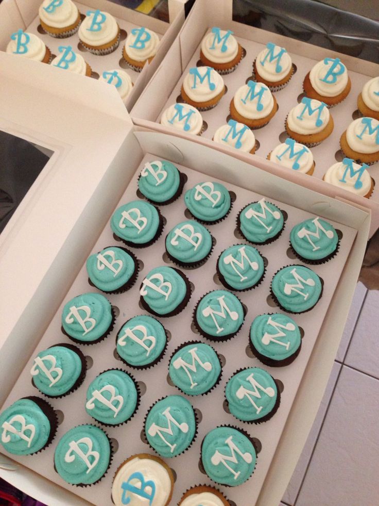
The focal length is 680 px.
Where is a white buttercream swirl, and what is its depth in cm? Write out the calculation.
Position in the image: (348, 180)
Opposite edges: (326, 171), (371, 186)
Apparent size = √((371 − 326)² + (186 − 171)²) = 47 px
Physical size ≈ 5.4 cm
Distance from the camera = focal length × physical size ÷ apparent size = 680 × 5.4 ÷ 47 = 78.1 cm
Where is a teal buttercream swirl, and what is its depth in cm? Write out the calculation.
Position in the image: (170, 425)
Opposite edges: (164, 456), (177, 395)
Apparent size = √((177 − 164)² + (456 − 395)²) = 62 px
Physical size ≈ 6.6 cm
Distance from the camera = focal length × physical size ÷ apparent size = 680 × 6.6 ÷ 62 = 72.4 cm
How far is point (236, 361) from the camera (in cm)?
75.7
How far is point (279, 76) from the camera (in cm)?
86.0
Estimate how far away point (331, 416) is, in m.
1.04
